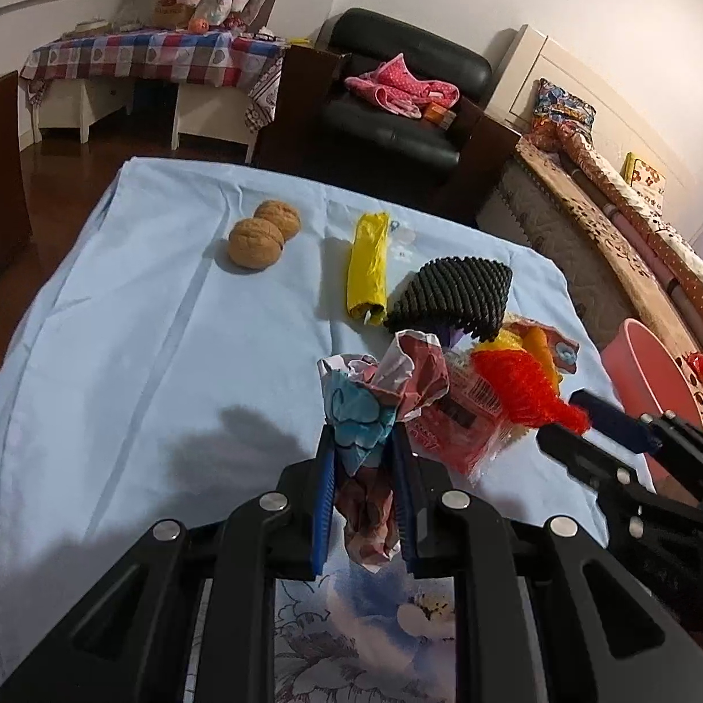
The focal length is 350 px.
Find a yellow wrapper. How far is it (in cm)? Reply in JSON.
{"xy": [366, 287], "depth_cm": 22.7}
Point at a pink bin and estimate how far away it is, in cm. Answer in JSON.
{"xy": [627, 365], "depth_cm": 31.5}
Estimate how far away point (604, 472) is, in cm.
12.3
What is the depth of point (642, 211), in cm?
83.2
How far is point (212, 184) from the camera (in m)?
0.259
